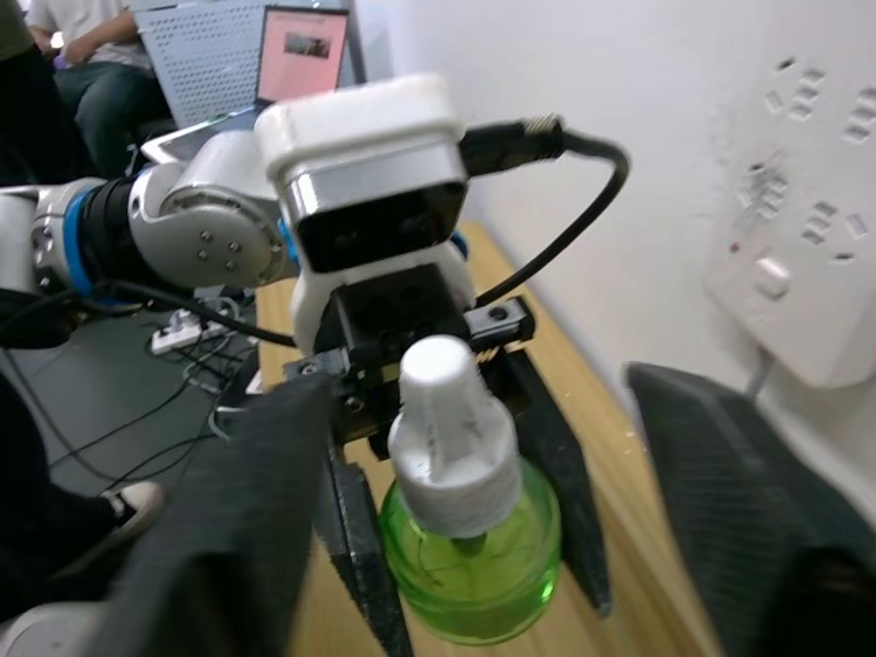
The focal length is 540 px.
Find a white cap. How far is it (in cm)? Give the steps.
Location: (452, 434)
Edges: (391, 453), (511, 420)
Size in pixels = √((511 - 391)² + (453 - 420)²) = 124 px
Actual size ≈ 2.5 cm
Distance from the camera = focal length × actual size / size in pixels = 540 × 2.5 / 124 = 10.9 cm
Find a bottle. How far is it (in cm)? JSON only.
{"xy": [470, 513], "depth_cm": 10.8}
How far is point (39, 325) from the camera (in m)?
0.27
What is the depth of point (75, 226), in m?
0.26
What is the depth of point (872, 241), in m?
0.18
